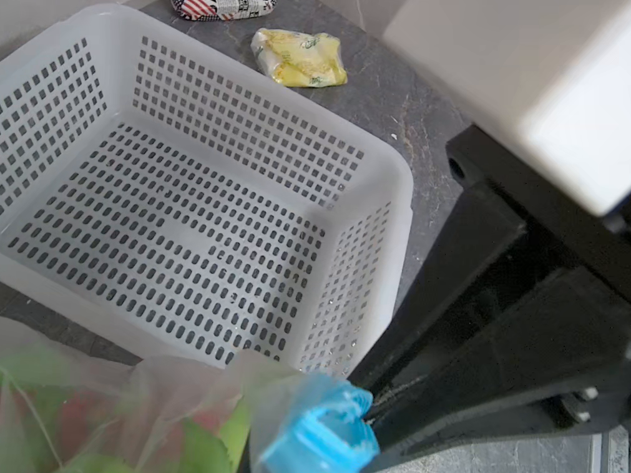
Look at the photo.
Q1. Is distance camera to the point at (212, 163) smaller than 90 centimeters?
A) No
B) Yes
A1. B

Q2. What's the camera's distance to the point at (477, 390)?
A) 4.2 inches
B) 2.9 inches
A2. A

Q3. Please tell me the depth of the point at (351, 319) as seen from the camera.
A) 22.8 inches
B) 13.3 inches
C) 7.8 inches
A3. B

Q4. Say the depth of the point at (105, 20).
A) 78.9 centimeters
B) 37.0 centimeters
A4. B

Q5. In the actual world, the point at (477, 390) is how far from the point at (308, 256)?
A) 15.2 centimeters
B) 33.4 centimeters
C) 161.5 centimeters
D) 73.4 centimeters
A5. B

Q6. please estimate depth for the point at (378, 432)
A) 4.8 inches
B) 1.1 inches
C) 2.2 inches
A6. A

